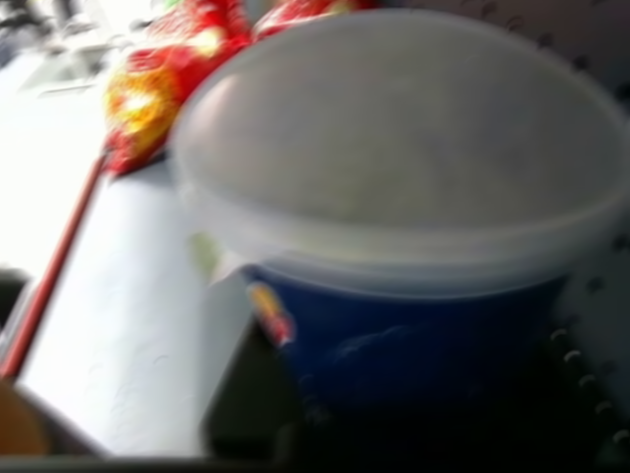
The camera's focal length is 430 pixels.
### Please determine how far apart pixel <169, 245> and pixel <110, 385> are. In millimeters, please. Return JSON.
{"result_mm": 119}

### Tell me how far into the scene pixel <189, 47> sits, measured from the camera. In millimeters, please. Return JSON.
{"result_mm": 400}

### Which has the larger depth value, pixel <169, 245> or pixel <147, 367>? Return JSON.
{"result": "pixel <169, 245>"}

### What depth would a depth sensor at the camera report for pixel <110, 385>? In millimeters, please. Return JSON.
{"result_mm": 273}

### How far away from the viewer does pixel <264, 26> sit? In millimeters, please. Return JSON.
{"result_mm": 413}

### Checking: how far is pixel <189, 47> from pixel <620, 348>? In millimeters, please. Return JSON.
{"result_mm": 399}

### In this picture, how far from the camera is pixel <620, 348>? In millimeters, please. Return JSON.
{"result_mm": 166}

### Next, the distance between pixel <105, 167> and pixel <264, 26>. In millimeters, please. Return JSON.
{"result_mm": 213}

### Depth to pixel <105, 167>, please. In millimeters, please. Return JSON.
{"result_mm": 449}

